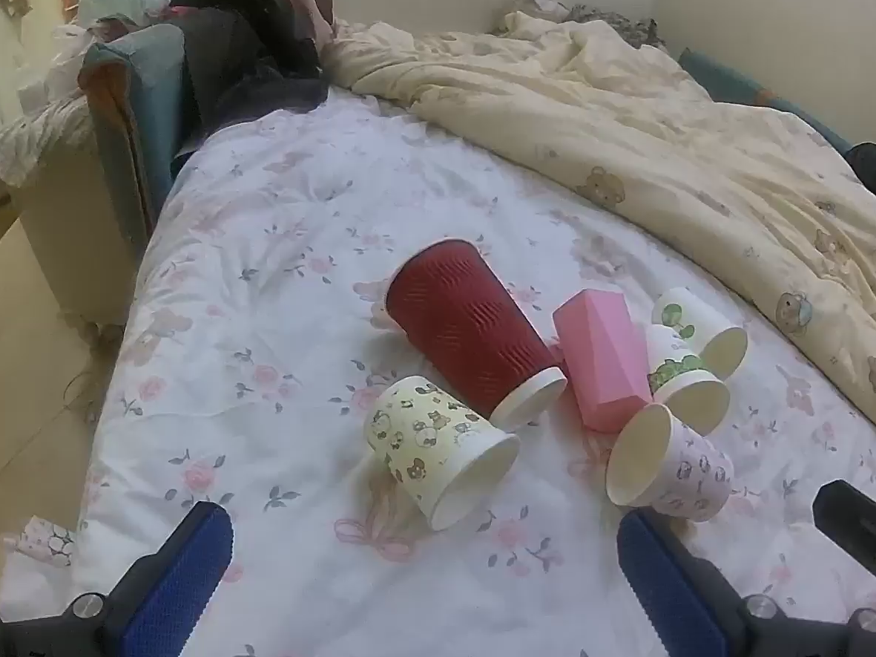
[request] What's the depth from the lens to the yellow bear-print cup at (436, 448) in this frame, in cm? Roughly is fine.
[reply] 23 centimetres
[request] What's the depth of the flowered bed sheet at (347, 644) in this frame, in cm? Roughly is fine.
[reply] 21 centimetres
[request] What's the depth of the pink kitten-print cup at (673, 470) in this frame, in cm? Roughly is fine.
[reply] 24 centimetres
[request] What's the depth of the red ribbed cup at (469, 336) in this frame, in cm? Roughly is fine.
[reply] 30 centimetres
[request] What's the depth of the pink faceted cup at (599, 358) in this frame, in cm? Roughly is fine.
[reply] 31 centimetres
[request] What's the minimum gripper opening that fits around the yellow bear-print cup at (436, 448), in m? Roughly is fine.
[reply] 0.06 metres
